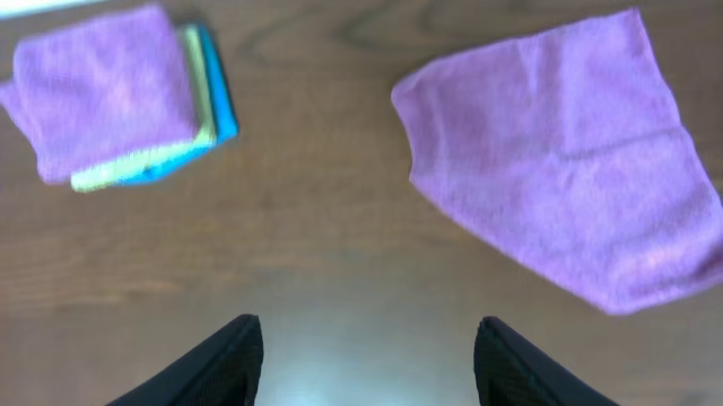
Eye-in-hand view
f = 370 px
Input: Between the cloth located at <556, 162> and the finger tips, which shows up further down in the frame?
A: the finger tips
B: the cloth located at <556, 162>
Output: A
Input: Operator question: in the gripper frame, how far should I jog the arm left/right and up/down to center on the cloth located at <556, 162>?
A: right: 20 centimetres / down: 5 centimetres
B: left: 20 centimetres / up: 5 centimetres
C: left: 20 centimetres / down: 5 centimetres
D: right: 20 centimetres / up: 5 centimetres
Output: A
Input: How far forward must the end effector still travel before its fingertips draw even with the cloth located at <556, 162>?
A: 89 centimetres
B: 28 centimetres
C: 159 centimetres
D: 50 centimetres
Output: B
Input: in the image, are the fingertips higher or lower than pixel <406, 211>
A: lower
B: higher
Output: A
